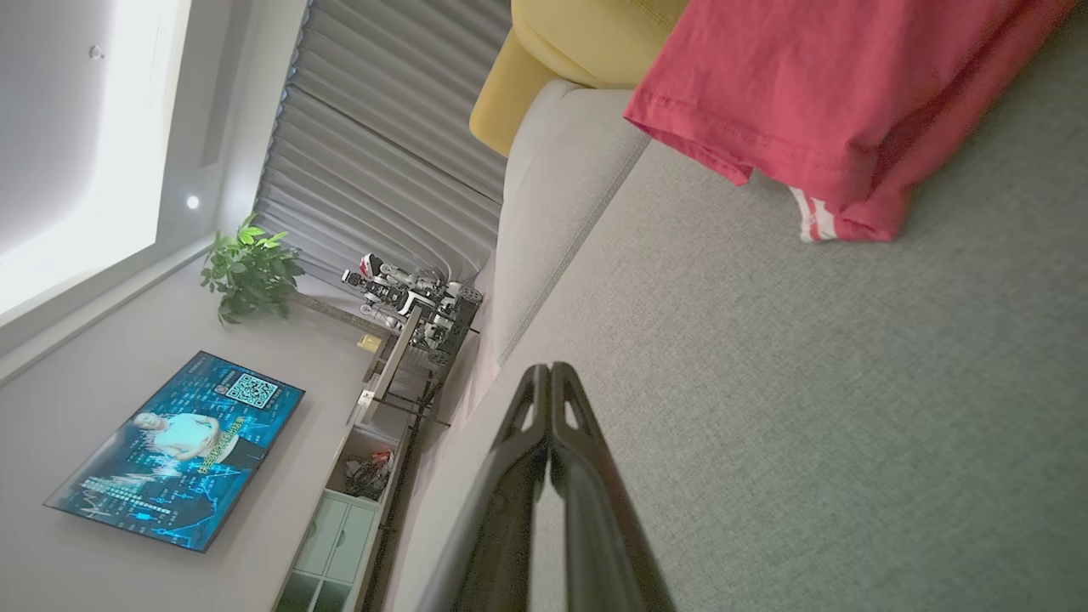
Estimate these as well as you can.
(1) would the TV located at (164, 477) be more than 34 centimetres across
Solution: Yes
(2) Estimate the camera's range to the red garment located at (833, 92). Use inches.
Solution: I'd say 6.4 inches.
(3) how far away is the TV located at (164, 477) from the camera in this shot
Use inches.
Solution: I'd estimate 83.7 inches.
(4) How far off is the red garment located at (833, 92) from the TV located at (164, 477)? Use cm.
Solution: About 299.0 centimetres.
